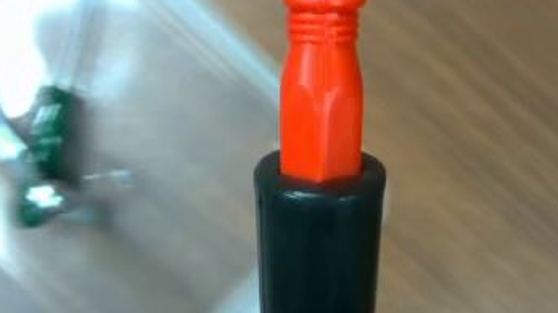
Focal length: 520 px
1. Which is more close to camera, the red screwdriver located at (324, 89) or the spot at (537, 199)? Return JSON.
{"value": "red screwdriver located at (324, 89)"}
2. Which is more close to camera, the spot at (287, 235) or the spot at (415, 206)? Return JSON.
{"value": "spot at (287, 235)"}
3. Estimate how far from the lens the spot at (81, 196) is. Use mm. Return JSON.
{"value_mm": 288}
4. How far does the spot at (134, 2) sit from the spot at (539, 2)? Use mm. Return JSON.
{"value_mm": 217}
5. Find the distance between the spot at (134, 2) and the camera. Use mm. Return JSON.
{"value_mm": 284}
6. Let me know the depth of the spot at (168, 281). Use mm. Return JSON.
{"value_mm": 285}
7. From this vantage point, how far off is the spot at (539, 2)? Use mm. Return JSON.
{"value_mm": 271}
